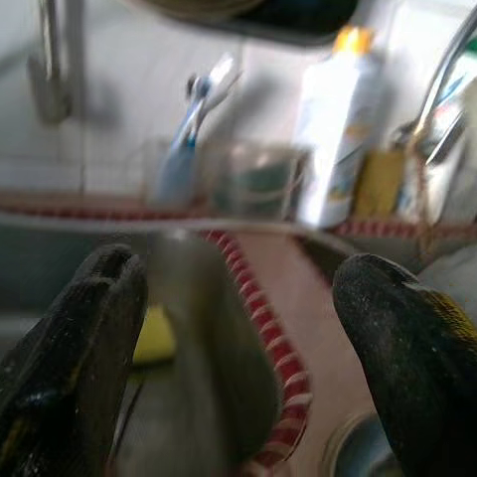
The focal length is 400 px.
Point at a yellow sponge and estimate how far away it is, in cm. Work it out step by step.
Location: (156, 340)
Edge pixels: (154, 305), (154, 362)
Size in the image = 362 - 305 = 57 px
Actual size ~ 7.2 cm
Depth = focal length * actual size / size in the image = 400 * 7.2 / 57 = 50.5 cm
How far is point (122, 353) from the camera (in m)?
0.082
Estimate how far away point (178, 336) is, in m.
0.485
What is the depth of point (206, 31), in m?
0.468
